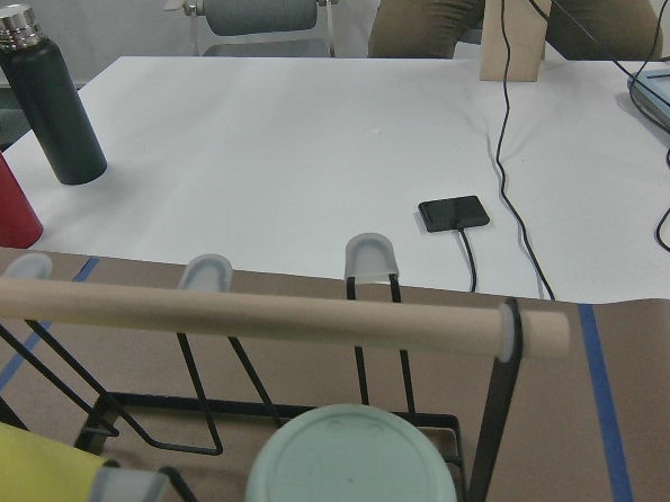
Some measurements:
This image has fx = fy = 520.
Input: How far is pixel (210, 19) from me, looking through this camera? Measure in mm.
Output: 1944 millimeters
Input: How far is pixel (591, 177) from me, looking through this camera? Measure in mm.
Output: 676 millimeters
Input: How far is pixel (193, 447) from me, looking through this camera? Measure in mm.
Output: 311 millimeters
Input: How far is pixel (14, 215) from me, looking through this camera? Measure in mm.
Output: 616 millimeters
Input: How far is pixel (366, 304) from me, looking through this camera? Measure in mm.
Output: 160 millimeters
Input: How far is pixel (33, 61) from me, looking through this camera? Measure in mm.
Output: 626 millimeters
